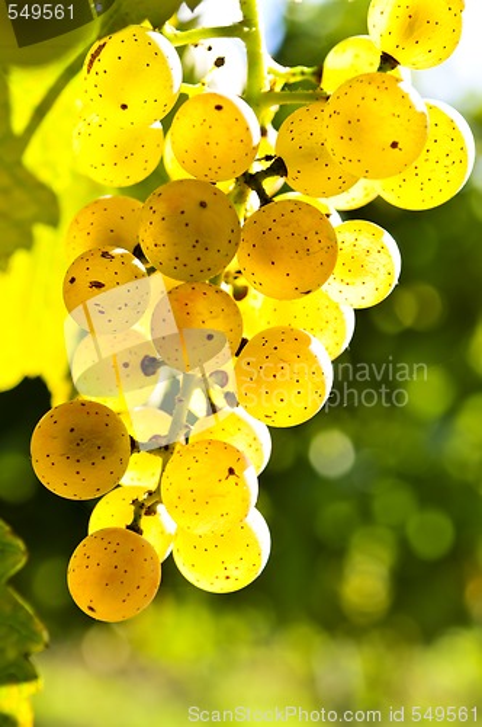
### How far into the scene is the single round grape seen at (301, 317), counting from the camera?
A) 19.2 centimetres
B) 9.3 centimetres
A

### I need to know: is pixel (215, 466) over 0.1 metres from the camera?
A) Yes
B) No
A

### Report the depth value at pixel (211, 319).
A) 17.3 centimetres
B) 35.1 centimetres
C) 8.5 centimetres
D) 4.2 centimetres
A

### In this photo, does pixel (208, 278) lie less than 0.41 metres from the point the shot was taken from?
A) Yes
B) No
A

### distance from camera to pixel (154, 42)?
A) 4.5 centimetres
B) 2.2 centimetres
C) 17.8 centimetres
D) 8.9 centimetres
C

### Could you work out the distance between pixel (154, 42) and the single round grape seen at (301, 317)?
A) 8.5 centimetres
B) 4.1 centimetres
B

